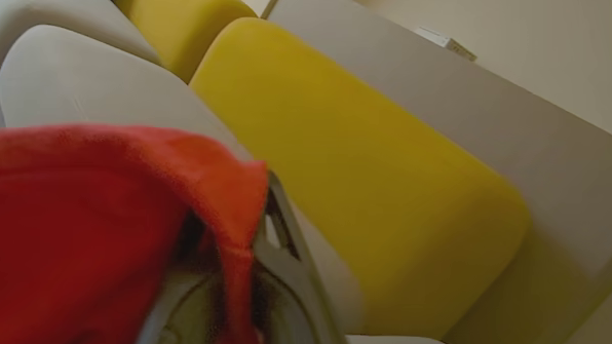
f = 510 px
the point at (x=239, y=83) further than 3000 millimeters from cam No
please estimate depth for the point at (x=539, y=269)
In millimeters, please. Around 1206 millimeters
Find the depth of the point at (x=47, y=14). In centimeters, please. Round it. Around 145 centimeters
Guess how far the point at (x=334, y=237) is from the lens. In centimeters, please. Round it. Around 118 centimeters
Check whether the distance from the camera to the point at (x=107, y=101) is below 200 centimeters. Yes
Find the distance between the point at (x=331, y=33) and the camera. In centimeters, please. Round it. Around 174 centimeters
